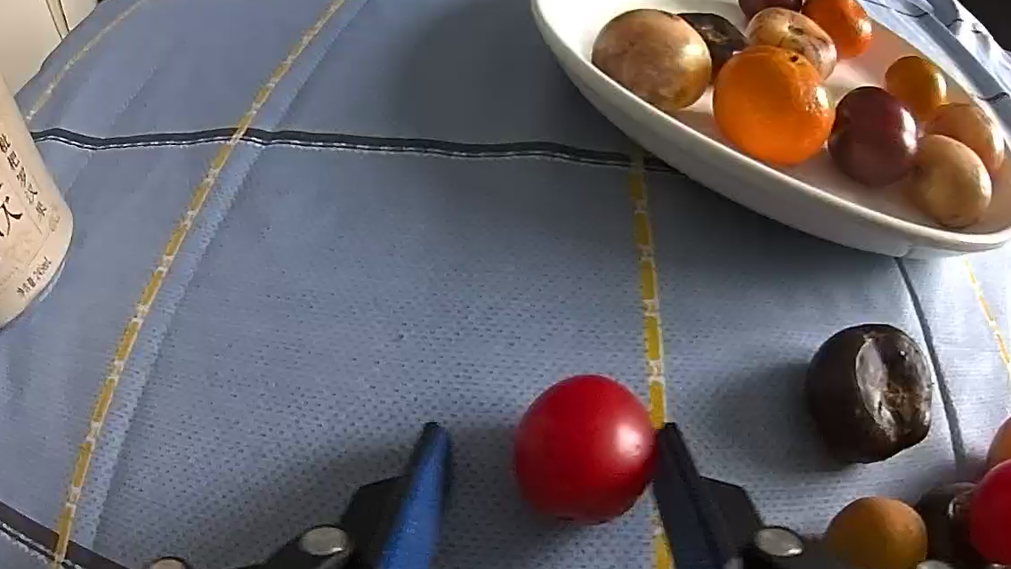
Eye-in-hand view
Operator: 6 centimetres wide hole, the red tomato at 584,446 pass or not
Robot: Yes.
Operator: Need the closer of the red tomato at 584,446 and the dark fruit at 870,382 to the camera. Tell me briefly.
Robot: the red tomato
